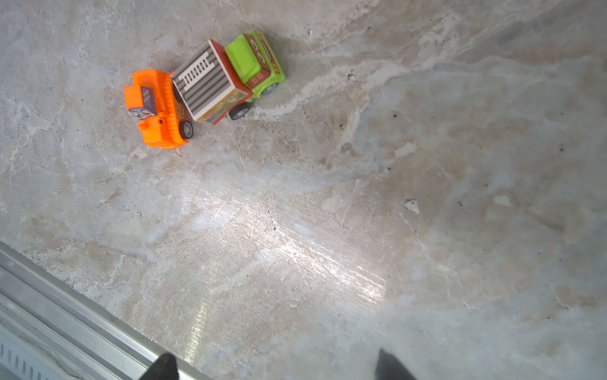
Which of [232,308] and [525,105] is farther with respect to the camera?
[232,308]

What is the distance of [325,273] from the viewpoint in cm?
18.8

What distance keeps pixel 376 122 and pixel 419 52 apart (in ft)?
0.122

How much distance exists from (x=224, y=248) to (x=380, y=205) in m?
0.108

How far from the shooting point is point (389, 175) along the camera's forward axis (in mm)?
170

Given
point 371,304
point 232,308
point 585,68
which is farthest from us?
point 232,308

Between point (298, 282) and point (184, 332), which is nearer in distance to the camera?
point (298, 282)

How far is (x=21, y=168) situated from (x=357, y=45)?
28.9cm

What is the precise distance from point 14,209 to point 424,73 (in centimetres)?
34.5

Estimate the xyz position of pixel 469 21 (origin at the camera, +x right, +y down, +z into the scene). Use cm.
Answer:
(7.9, -7.5, 15.1)

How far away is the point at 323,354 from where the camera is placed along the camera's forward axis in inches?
7.74

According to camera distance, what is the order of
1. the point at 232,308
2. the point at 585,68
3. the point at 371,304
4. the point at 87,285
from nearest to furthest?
the point at 585,68 → the point at 371,304 → the point at 232,308 → the point at 87,285

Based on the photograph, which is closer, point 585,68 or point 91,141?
point 585,68

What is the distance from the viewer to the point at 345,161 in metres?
0.174

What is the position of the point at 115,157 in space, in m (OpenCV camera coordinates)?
(-0.142, -0.023, 0.210)

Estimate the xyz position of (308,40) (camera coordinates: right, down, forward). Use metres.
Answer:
(0.002, -0.078, 0.168)

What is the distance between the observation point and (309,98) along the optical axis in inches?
6.81

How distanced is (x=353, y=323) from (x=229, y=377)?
0.361 feet

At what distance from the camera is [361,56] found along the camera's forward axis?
0.537 feet

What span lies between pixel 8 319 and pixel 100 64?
0.270 metres

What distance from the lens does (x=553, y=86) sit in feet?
0.488

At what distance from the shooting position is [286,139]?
0.179 m

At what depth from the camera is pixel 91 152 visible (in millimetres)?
214
